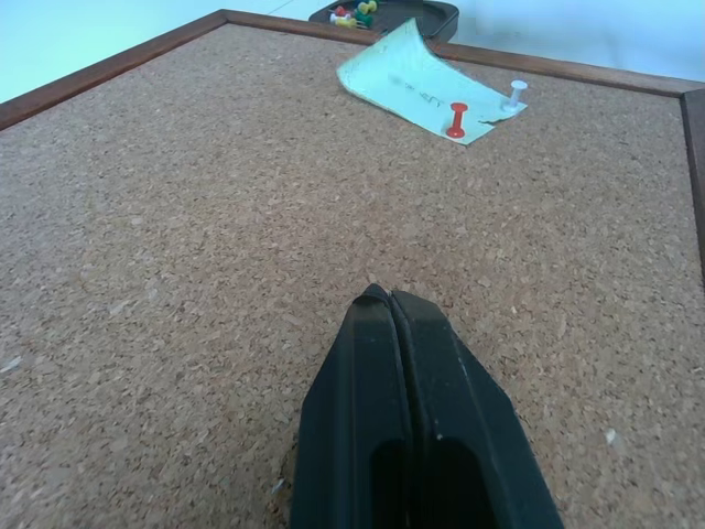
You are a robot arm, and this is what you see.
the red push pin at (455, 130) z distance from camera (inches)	6.9
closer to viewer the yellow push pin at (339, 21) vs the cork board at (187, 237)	cork board
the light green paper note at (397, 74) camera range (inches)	8.5
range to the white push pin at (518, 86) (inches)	7.3
